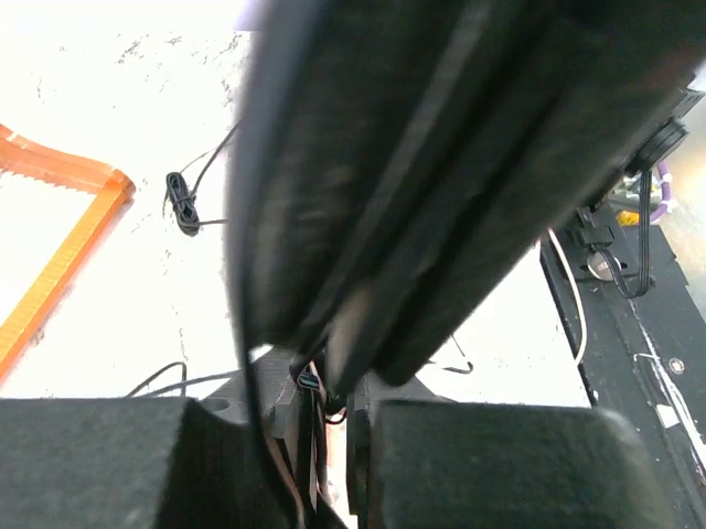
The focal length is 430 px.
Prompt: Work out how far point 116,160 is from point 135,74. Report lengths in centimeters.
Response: My estimate is 12.6 centimeters.

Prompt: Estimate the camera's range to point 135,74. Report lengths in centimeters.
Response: It's 46.8 centimeters away.

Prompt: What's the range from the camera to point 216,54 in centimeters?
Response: The camera is 49.4 centimeters from point 216,54.

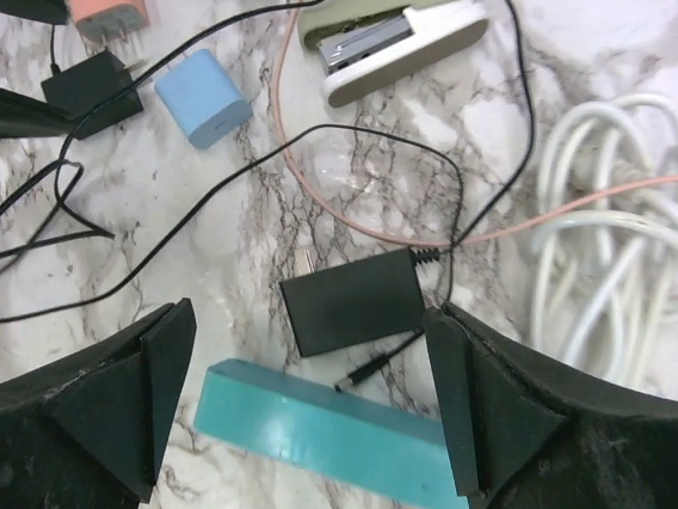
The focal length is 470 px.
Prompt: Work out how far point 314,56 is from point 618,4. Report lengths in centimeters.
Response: My estimate is 18.7 centimeters.

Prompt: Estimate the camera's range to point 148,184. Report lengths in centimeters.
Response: It's 29.9 centimeters away.

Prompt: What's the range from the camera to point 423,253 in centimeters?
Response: The camera is 27.7 centimeters from point 423,253.

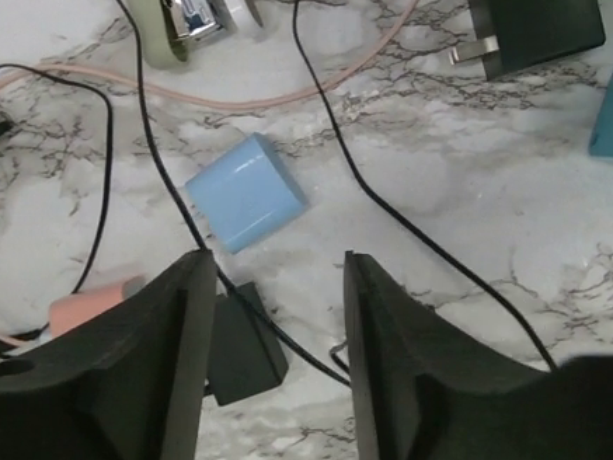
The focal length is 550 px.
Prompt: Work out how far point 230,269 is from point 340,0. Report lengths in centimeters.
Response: My estimate is 14.5 centimeters.

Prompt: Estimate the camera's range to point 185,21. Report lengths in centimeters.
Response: It's 25.0 centimeters away.

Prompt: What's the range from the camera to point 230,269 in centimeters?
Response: The camera is 28.6 centimeters from point 230,269.

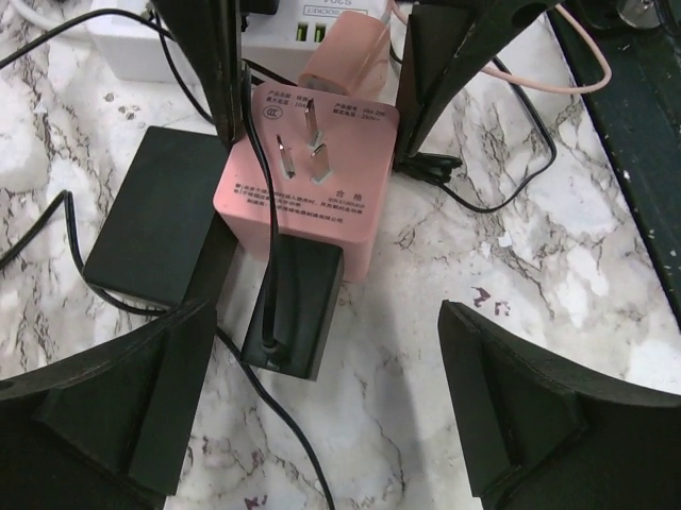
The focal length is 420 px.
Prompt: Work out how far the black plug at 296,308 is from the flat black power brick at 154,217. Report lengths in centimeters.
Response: My estimate is 6.7 centimeters.

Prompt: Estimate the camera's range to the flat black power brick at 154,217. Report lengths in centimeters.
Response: It's 16.0 centimeters away.

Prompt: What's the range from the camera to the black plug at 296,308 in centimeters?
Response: The camera is 14.6 centimeters from the black plug at 296,308.

